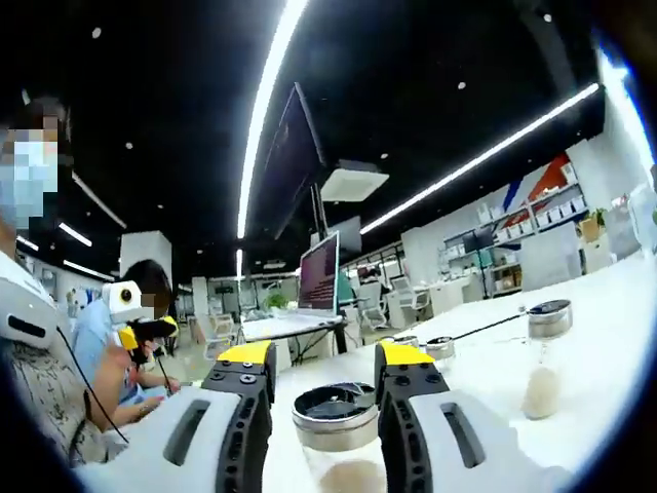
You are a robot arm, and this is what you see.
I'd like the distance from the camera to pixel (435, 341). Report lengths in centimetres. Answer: ~26.9 centimetres
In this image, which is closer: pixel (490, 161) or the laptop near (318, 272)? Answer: the laptop near (318, 272)
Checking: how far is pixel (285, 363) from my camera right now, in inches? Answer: ~70.1 inches
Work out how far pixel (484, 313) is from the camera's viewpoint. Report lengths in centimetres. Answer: ~61.9 centimetres
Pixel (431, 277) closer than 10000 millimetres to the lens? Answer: yes
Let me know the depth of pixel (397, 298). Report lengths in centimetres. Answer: ~379.1 centimetres
